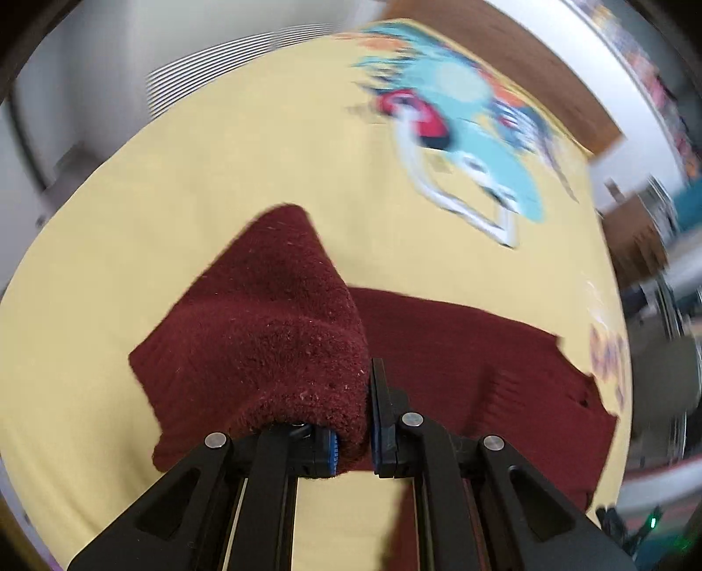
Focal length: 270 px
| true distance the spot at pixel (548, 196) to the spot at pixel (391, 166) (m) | 0.55 |
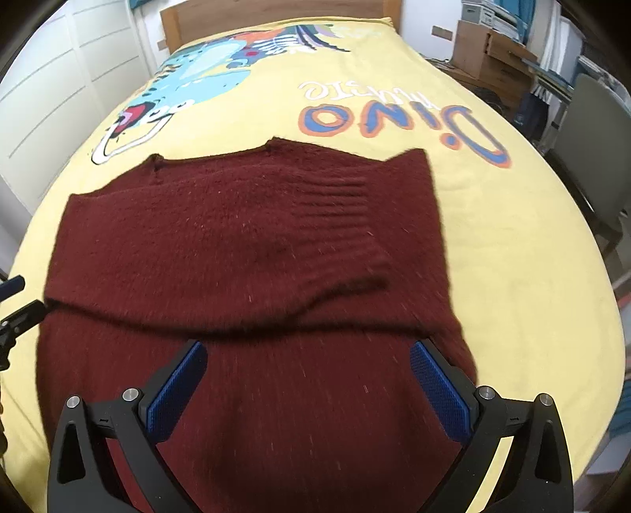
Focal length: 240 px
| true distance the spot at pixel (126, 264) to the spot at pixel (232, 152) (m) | 0.18 |
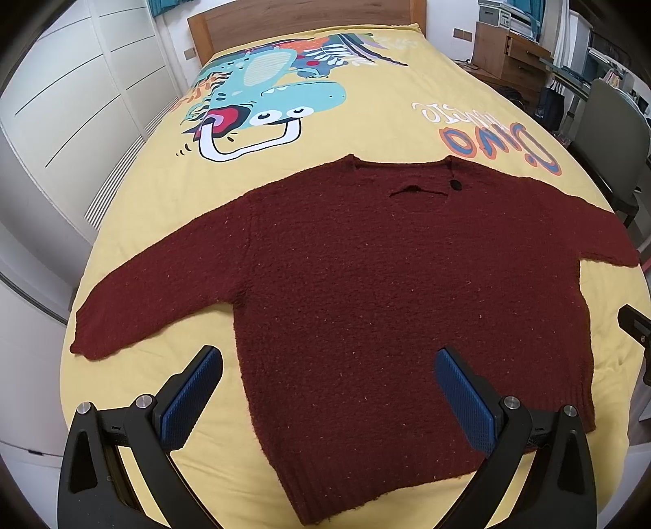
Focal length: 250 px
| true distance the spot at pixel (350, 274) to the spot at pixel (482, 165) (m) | 0.31 |
